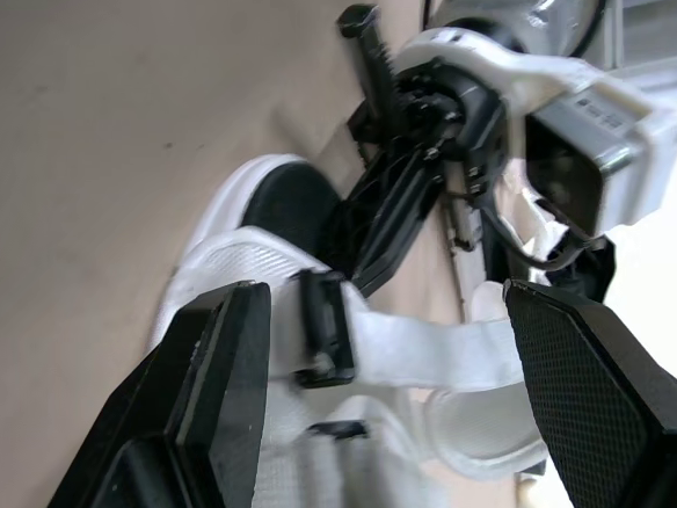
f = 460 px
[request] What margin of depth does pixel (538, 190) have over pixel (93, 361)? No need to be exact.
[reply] 7 centimeters farther.
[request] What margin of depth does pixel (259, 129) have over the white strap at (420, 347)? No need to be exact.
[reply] 3 centimeters farther.
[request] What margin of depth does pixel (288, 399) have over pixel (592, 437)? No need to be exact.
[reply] 5 centimeters farther.
